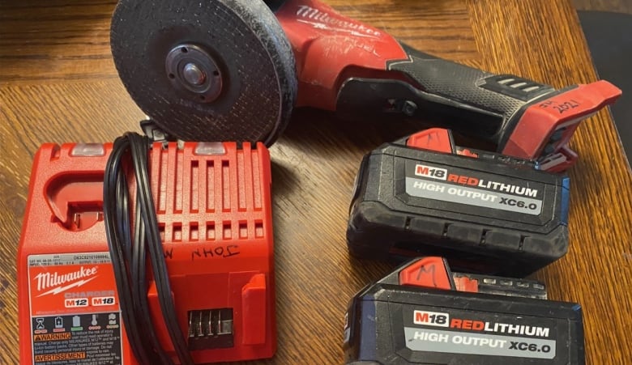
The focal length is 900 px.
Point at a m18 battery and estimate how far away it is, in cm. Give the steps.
Position in the image: (457, 206)
Edges: (353, 193), (565, 222)
Size in the image = √((565 − 353)² + (222 − 193)²) = 214 px
Physical size ≈ 13.0 cm
Depth = focal length × physical size ÷ size in the image = 900 × 13.0 ÷ 214 = 54.7 cm
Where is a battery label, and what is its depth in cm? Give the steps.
Position in the image: (479, 333)
Edges: (404, 328), (555, 340)
Size in the image = √((555 − 404)² + (340 − 328)²) = 151 px
Physical size ≈ 8.5 cm
Depth = focal length × physical size ÷ size in the image = 900 × 8.5 ÷ 151 = 50.7 cm
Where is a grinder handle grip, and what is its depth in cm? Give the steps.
Position in the image: (471, 91)
Edges: (389, 62), (556, 91)
Size in the image = √((556 − 389)² + (91 − 62)²) = 169 px
Physical size ≈ 11.1 cm
Depth = focal length × physical size ÷ size in the image = 900 × 11.1 ÷ 169 = 59.1 cm
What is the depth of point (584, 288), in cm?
59.1
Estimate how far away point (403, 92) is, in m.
0.600
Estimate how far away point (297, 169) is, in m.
0.620
